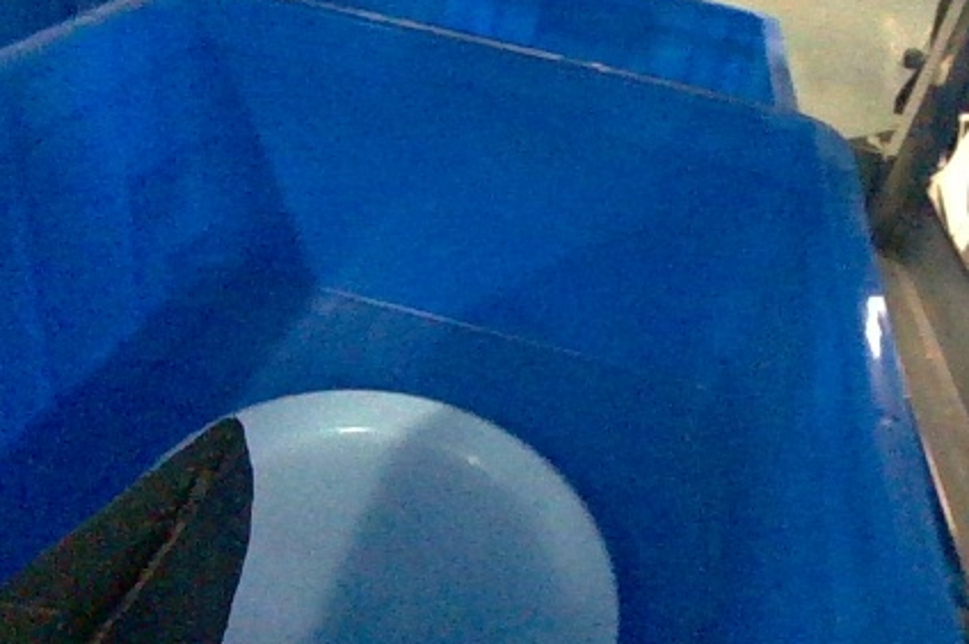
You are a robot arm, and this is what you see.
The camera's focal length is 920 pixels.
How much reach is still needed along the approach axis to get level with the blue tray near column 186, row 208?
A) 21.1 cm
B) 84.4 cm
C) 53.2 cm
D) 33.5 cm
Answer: D) 33.5 cm
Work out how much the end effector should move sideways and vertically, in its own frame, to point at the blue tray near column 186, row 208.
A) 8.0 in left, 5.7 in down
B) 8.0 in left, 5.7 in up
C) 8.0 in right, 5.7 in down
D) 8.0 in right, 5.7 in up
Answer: A) 8.0 in left, 5.7 in down
